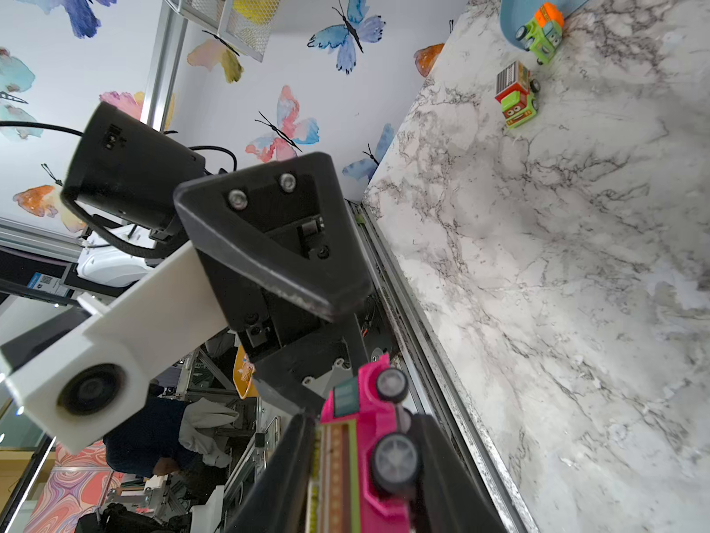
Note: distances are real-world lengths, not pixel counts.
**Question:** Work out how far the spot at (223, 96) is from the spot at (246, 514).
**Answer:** Around 63.5 centimetres.

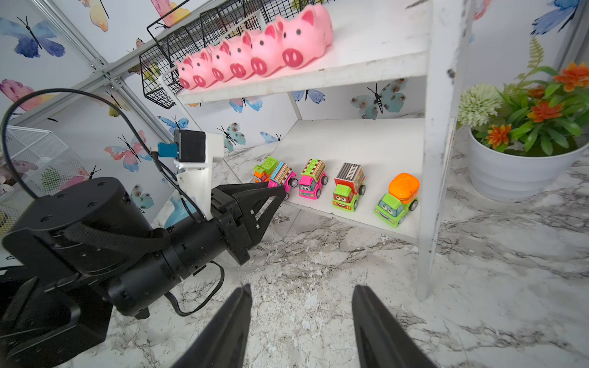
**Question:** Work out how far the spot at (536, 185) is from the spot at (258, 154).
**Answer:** Around 66.9 centimetres.

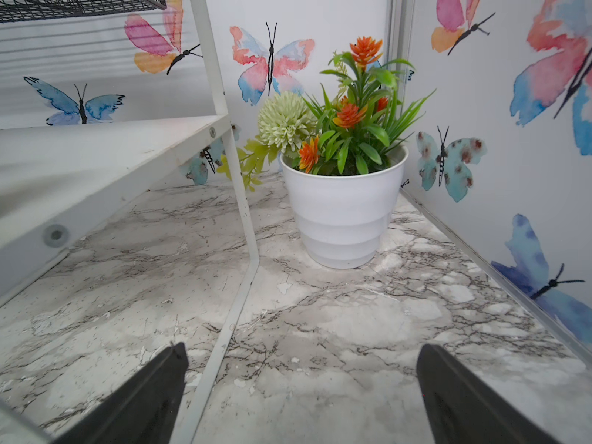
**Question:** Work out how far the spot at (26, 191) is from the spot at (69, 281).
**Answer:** Around 26.8 centimetres.

